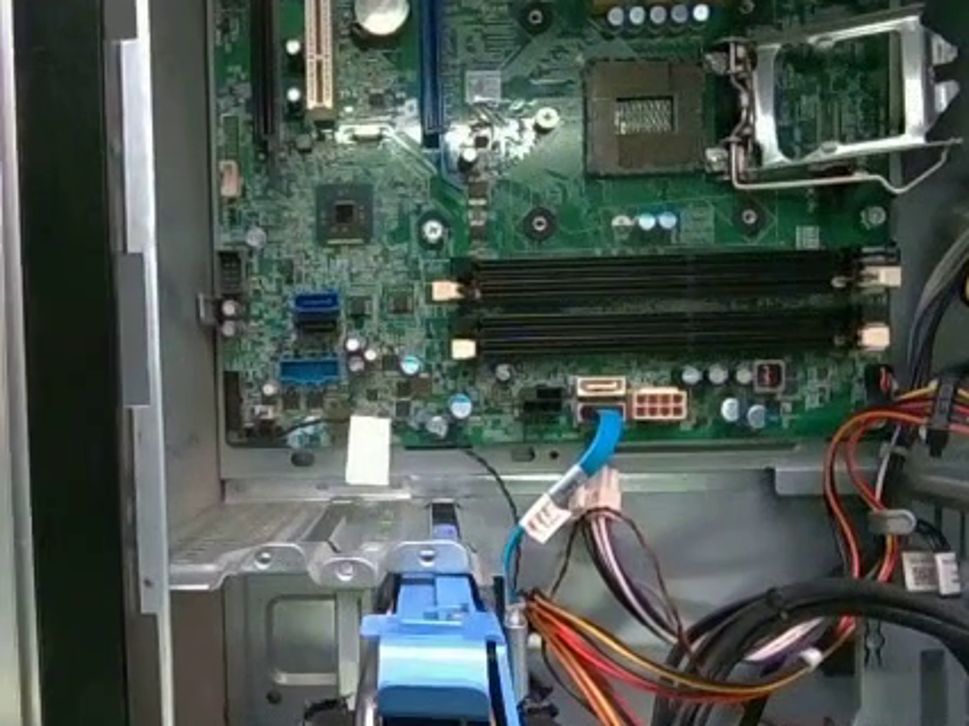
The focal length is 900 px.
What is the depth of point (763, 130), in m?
0.315
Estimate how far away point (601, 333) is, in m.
0.326
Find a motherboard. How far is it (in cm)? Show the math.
Pixel: (503, 224)
Edge pixels: (214, 154), (831, 154)
Apparent size = 831 - 214 = 617 px
Physical size ~ 21.9 cm
Depth = focal length * physical size / apparent size = 900 * 21.9 / 617 = 31.9 cm
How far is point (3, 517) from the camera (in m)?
0.371
